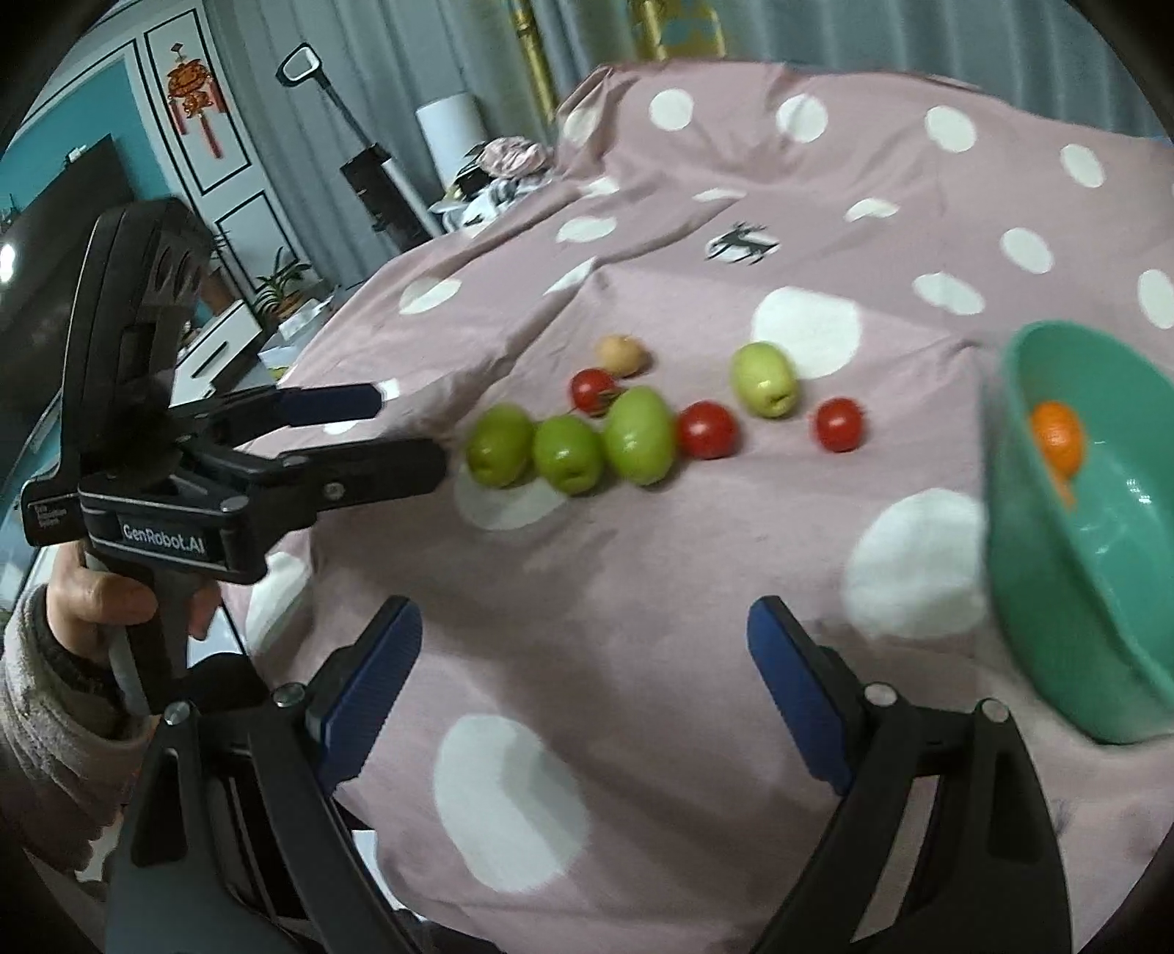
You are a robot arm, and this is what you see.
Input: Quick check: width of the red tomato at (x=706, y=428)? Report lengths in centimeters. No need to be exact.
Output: 3 centimeters
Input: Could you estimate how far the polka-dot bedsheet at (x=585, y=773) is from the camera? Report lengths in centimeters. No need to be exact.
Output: 12 centimeters
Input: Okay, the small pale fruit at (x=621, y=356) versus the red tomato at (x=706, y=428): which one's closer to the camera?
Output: the red tomato
